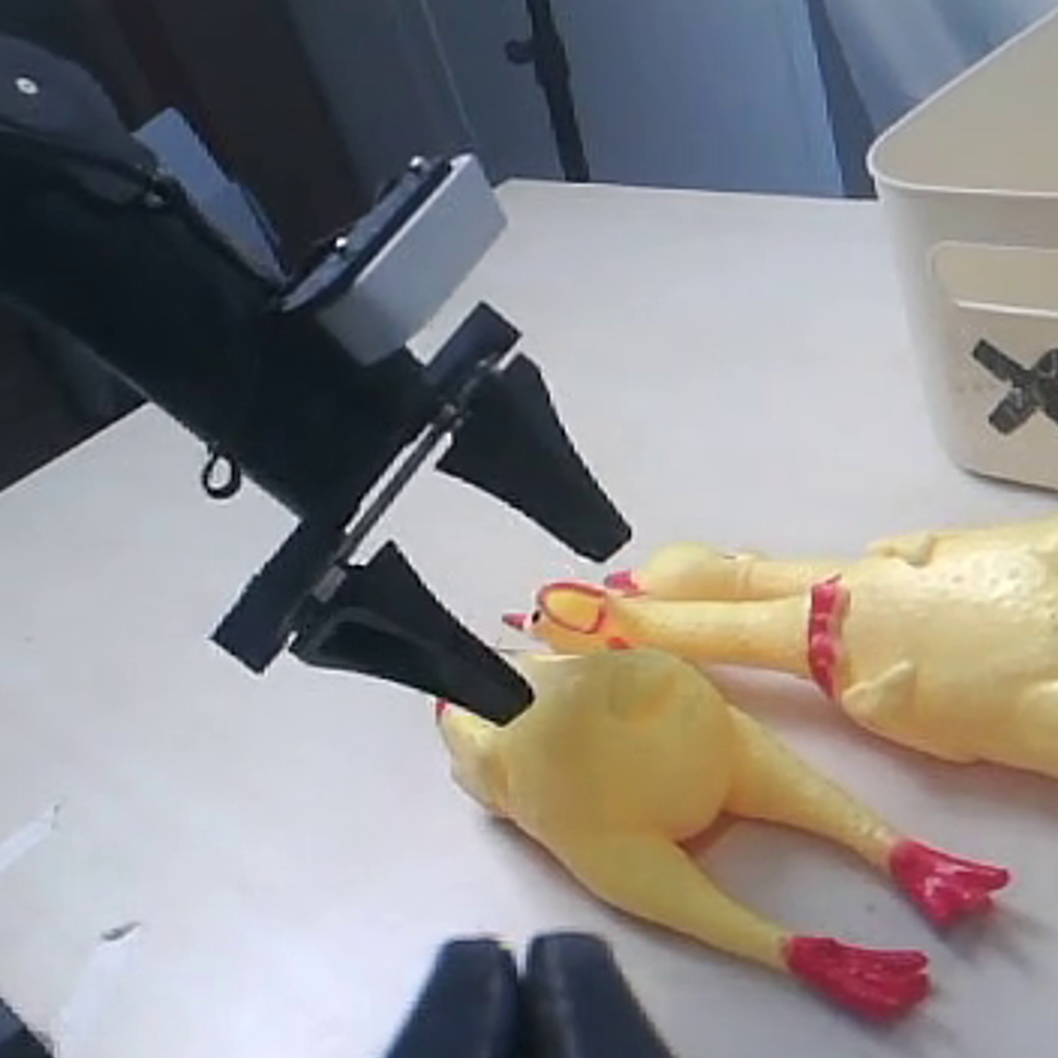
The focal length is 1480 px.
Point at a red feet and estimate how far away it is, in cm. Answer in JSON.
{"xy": [870, 981], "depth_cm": 45.7}
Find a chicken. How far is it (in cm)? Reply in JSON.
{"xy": [629, 755], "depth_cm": 50.5}
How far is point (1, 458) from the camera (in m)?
2.051
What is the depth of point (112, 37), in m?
1.933
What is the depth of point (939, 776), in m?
0.532
